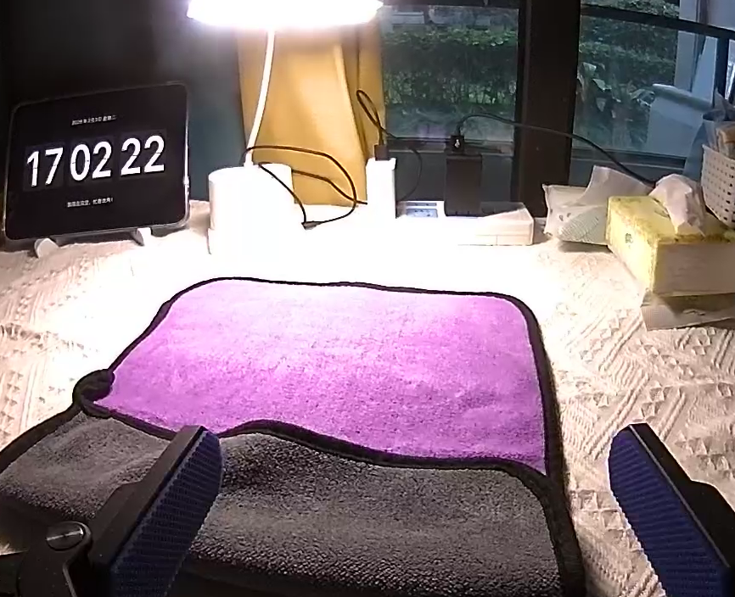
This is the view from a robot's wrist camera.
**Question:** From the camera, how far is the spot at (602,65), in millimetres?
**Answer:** Around 2387 millimetres.

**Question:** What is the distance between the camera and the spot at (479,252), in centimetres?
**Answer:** Somewhere near 51.6 centimetres.

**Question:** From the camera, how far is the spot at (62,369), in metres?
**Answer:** I'd say 0.344 metres.

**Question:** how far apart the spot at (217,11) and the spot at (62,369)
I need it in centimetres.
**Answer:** It comes to 29.4 centimetres.

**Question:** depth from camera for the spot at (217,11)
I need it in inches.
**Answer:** I'd estimate 13.7 inches.

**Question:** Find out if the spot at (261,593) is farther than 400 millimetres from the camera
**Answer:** no

